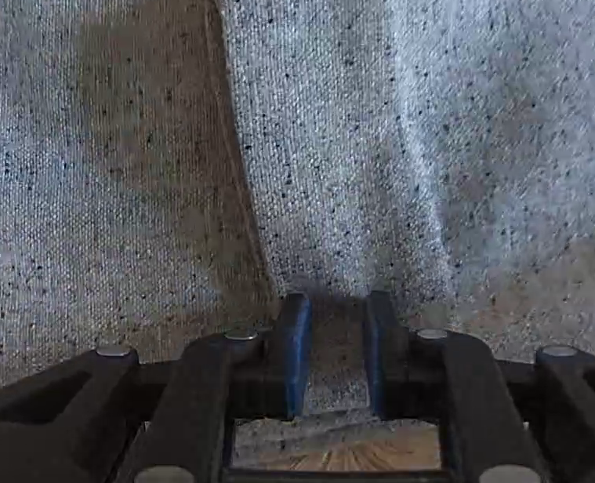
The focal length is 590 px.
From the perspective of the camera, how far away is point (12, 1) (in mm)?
151

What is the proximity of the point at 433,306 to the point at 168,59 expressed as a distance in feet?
0.322

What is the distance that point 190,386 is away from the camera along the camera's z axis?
8.5cm

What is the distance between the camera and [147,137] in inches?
6.17

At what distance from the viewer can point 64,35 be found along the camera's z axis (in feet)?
0.497

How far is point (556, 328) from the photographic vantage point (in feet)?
0.481

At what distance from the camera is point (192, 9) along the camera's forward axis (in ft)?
0.495

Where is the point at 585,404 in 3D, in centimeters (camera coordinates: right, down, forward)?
(4.0, 2.4, 7.3)

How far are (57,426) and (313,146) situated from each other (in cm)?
10.2

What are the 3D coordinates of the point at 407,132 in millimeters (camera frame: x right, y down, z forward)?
(30, -30, 156)

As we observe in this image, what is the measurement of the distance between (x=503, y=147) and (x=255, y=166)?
7.1 cm

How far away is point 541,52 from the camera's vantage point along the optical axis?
0.521 ft

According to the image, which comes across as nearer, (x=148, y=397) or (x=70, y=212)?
(x=148, y=397)

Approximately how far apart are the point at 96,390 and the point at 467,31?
13.6 centimetres

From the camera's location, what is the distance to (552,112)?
159 mm

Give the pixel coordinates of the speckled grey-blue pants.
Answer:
[335, 70]

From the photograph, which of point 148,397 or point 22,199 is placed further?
point 22,199

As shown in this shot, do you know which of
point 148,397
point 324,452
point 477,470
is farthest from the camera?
point 324,452
